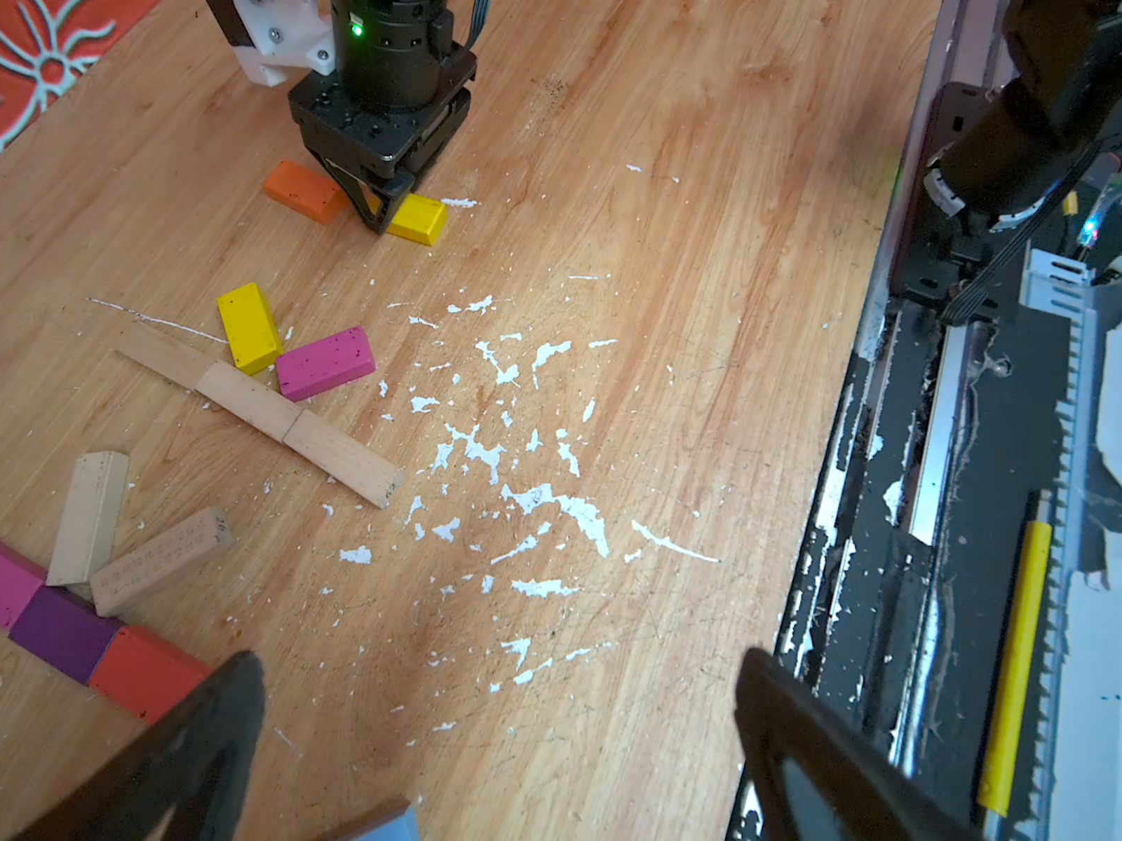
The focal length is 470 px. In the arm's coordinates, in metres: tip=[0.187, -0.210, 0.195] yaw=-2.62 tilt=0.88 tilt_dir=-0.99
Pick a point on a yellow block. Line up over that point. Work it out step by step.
Yellow block: at (249, 325)
Going straight down, the gripper lands at: (523, 642)
Error right in the picture ≈ -0.186 m
Error up in the picture ≈ 0.188 m
Picture right, in the arm's axes = (cos(yaw), sin(yaw)) = (cos(-2.62), sin(-2.62)) = (-0.867, -0.498)
Picture up, in the arm's axes = (-sin(yaw), cos(yaw)) = (0.498, -0.867)
Move = error right × picture right + error up × picture up = -0.186 × (-0.867, -0.498) + 0.188 × (0.498, -0.867) = (0.255, -0.070) m
Target = tip + move = (0.187, -0.210) + (0.255, -0.070) = (0.442, -0.280) m
Distance to move = √(0.255² + (-0.070)²) = 0.264 m
Lined up to begin with (within 0.02 m)? 0.264 ≥ 0.02, so no
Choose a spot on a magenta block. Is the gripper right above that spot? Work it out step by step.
Magenta block: at (333, 360)
Going straight down, the gripper lands at: (523, 642)
Error right in the picture ≈ -0.122 m
Error up in the picture ≈ 0.160 m
Picture right, in the arm's axes = (cos(yaw), sin(yaw)) = (cos(-2.62), sin(-2.62)) = (-0.867, -0.498)
Picture up, in the arm's axes = (-sin(yaw), cos(yaw)) = (0.498, -0.867)
Move = error right × picture right + error up × picture up = -0.122 × (-0.867, -0.498) + 0.160 × (0.498, -0.867) = (0.185, -0.078) m
Target = tip + move = (0.187, -0.210) + (0.185, -0.078) = (0.372, -0.288) m
Distance to move = √(0.185² + (-0.078)²) = 0.201 m
Lined up (within 0.02 m)? 0.201 ≥ 0.02, so no
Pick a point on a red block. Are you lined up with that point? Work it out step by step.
Red block: at (146, 673)
Going straight down, the gripper lands at: (523, 642)
Error right in the picture ≈ -0.203 m
Error up in the picture ≈ -0.014 m
Picture right, in the arm's axes = (cos(yaw), sin(yaw)) = (cos(-2.62), sin(-2.62)) = (-0.867, -0.498)
Picture up, in the arm's axes = (-sin(yaw), cos(yaw)) = (0.498, -0.867)
Move = error right × picture right + error up × picture up = -0.203 × (-0.867, -0.498) + (-0.014) × (0.498, -0.867) = (0.169, 0.113) m
Target = tip + move = (0.187, -0.210) + (0.169, 0.113) = (0.356, -0.097) m
Distance to move = √(0.169² + 0.113²) = 0.203 m
Lined up (within 0.02 m)? 0.203 ≥ 0.02, so no
